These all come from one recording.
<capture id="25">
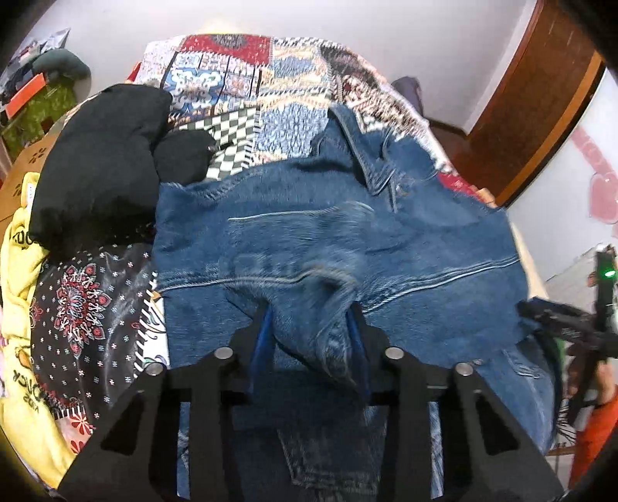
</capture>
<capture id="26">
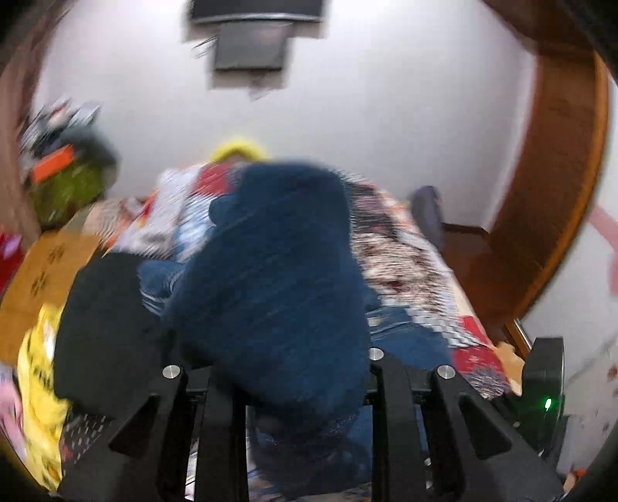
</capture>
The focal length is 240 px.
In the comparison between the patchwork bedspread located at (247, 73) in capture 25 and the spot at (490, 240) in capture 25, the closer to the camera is the spot at (490, 240) in capture 25.
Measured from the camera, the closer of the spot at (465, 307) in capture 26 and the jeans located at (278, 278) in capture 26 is the jeans located at (278, 278) in capture 26.
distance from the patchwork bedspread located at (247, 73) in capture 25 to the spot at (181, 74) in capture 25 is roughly 0.158 metres
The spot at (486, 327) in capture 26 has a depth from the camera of 0.971 metres.
